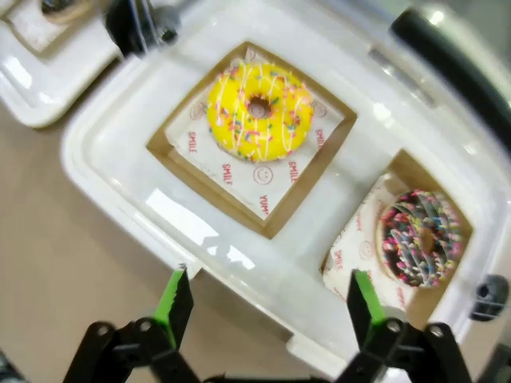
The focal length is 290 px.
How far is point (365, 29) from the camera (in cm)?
27.5
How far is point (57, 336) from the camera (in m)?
0.223
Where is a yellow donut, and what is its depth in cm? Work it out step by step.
Position in the image: (268, 137)
Edges: (208, 106), (311, 118)
Size in pixels = √((311 − 208)² + (118 − 106)²) = 104 px
Physical size ≈ 8.9 cm
Depth = focal length × physical size / size in pixels = 290 × 8.9 / 104 = 24.8 cm
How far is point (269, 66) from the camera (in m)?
0.242
